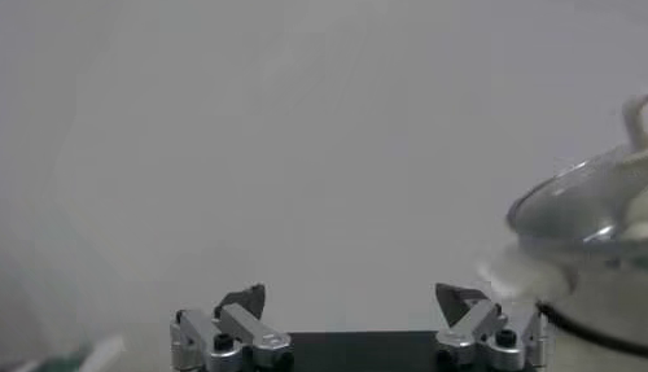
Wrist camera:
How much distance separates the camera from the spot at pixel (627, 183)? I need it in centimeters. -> 40.3 centimeters.
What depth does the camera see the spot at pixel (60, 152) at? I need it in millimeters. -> 691 millimeters.
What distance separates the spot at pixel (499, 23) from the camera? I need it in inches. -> 22.4 inches.
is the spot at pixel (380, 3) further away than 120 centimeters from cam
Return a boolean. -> False
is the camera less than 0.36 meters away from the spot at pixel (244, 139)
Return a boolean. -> False
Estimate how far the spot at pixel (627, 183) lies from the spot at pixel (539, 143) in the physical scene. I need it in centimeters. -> 18.2 centimeters.
